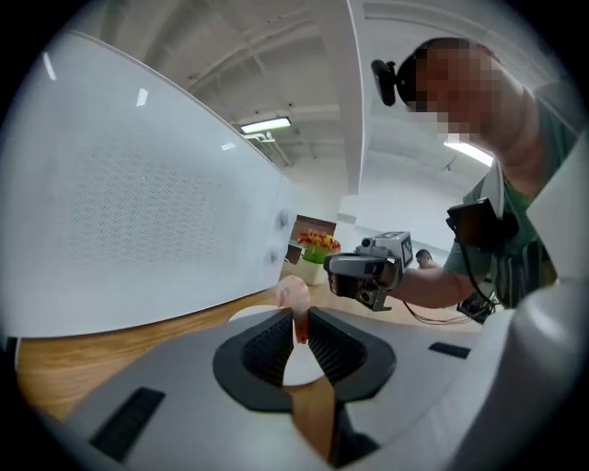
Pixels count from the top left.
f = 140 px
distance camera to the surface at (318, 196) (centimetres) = 339.9
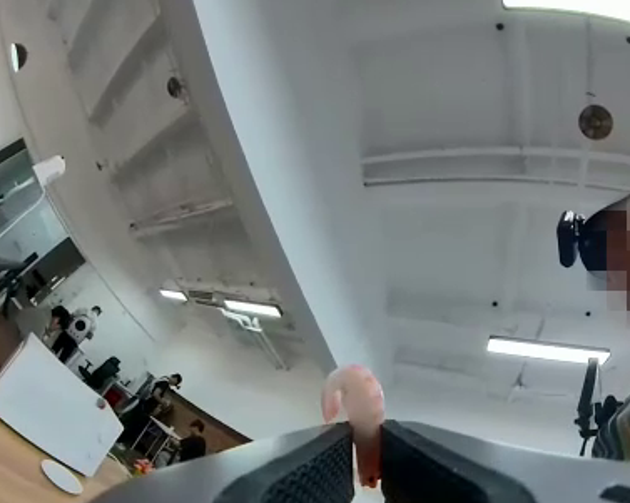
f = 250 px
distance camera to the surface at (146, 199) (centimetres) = 491.1
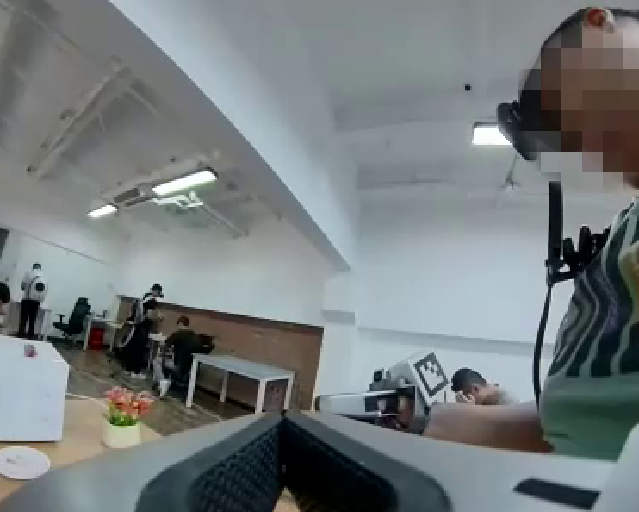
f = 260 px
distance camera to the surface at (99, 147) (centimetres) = 304.1
